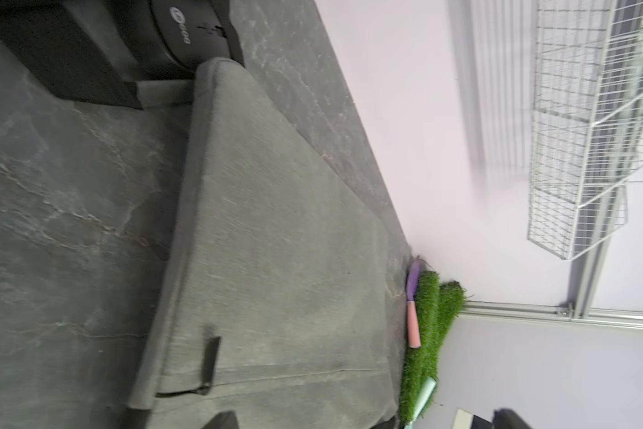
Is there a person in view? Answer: No, nobody is in view.
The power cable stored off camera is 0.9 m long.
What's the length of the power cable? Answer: The power cable is 0.9 m long.
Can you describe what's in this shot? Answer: A grey fabric case with a zip lies on a dark marbled surface, with a black object at its top end, green artificial turf beyond it, and a white wire rack by a pale wall.
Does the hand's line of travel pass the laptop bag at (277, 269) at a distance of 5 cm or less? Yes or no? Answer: no
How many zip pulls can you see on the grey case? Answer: I can see one zip pull.
